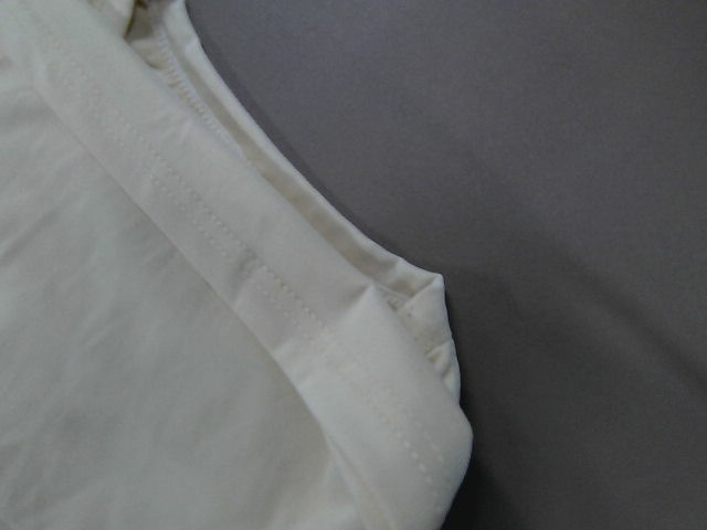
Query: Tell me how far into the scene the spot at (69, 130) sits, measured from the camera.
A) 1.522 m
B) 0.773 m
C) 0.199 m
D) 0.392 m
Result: C
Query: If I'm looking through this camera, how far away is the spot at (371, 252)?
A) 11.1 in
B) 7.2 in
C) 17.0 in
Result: B
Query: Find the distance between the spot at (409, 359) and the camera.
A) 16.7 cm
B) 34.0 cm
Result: A
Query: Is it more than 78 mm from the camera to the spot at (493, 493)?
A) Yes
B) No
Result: A
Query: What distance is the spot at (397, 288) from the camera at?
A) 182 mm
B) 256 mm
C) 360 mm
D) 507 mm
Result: A
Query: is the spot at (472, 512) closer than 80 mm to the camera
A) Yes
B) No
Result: B
